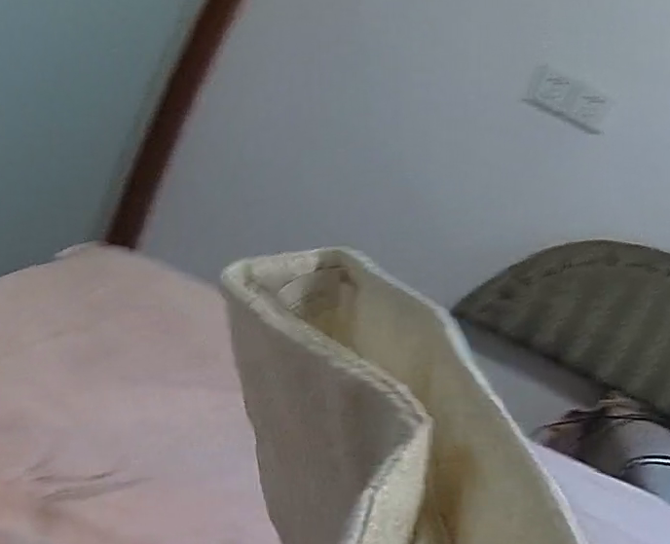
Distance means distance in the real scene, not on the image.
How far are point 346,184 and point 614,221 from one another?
547mm

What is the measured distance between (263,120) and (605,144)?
0.695 meters

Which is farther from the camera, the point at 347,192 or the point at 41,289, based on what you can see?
the point at 347,192

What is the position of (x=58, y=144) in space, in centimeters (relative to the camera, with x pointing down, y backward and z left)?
(-22.8, -116.1, 46.4)

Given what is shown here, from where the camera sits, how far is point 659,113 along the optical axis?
4.522 feet

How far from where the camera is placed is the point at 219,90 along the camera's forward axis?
4.920 ft

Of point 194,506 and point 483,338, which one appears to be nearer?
point 194,506

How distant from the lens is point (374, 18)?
4.734 feet

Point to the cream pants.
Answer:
(423, 460)

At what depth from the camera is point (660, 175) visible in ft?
4.556

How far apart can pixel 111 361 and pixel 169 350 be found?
7.4 cm

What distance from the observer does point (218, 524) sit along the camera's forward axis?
15.68 inches

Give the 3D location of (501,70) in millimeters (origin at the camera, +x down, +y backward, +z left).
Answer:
(-416, -1418, -321)

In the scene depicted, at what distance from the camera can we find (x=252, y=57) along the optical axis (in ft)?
4.867

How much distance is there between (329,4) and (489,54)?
0.340 meters

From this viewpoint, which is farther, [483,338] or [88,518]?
[483,338]

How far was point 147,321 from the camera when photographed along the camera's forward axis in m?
0.616

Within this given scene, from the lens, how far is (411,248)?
148.2 cm
